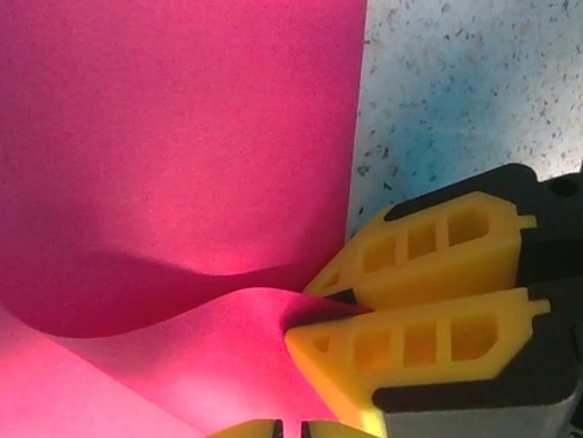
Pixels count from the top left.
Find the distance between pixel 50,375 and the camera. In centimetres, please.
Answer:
11 cm
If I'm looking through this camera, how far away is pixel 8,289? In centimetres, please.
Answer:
10 cm
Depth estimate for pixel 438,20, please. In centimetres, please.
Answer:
16 cm
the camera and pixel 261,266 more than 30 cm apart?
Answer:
No
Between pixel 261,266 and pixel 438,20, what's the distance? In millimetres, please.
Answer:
89 mm
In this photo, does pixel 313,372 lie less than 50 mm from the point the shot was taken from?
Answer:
No
